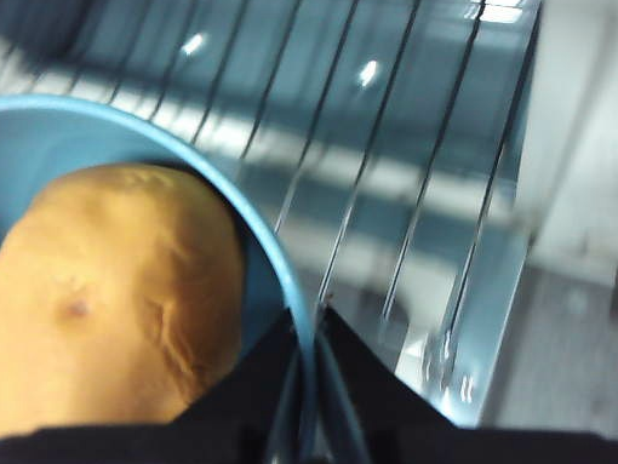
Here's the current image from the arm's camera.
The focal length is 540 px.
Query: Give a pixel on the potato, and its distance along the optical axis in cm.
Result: <106, 302>, 11.2 cm
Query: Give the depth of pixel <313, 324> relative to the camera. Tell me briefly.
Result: From the lens, pixel <313, 324> is about 11.9 cm away.
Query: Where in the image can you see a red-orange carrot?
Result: I can't see the red-orange carrot here.
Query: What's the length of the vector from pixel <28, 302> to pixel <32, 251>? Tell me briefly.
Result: In the real scene, pixel <28, 302> and pixel <32, 251> are separated by 1.1 cm, point to point.
